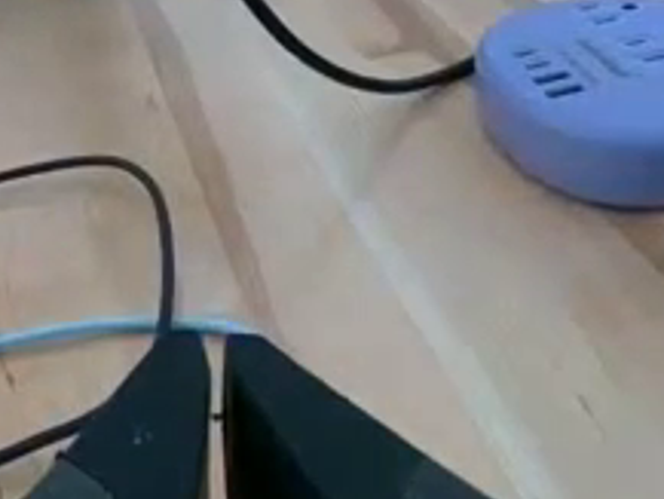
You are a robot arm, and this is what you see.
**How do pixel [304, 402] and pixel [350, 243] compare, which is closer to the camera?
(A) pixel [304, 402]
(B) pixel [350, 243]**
(A) pixel [304, 402]

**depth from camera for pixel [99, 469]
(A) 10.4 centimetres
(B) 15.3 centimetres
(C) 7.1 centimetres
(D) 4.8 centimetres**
(C) 7.1 centimetres

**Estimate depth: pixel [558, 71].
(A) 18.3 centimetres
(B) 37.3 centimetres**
(B) 37.3 centimetres

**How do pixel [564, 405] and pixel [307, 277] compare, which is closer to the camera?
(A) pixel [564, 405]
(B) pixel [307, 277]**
(A) pixel [564, 405]

